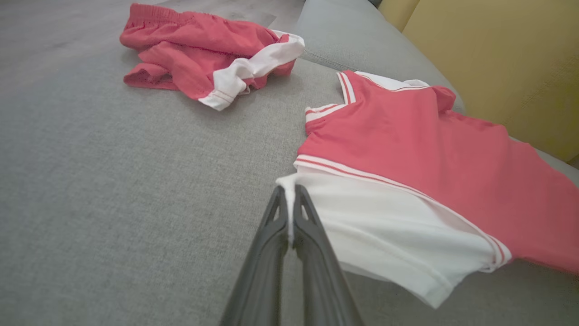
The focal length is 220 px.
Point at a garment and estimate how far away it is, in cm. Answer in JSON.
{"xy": [208, 55], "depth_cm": 24.6}
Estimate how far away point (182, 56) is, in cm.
22.2
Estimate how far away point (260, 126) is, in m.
0.220
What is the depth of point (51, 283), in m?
0.113
